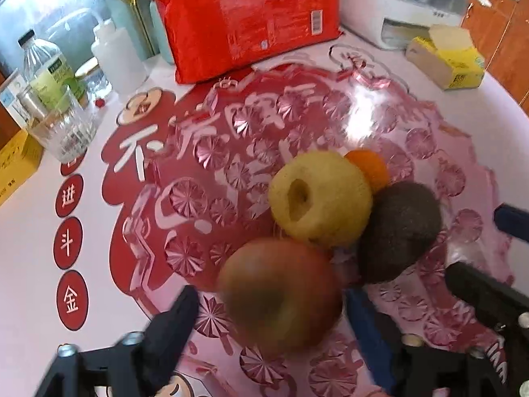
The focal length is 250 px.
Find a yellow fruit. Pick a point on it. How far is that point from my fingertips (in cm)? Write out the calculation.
Where the fingertips would meet: pixel (269, 290), depth ≈ 13.1 cm
Yellow fruit: pixel (319, 197), depth ≈ 14.5 cm
Forward = object depth − fingertip depth = 14.5 − 13.1 = 1.4 cm
Right of the fingertips ≈ 3.0 cm
Down from the fingertips ≈ -5.2 cm
Total distance = √(forward² + right² + down²) = √(1.4² + 3.0² + (-5.2)²) = 6.2 cm
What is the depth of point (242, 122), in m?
0.197
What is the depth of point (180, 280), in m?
0.141
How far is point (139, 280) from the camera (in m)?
0.124
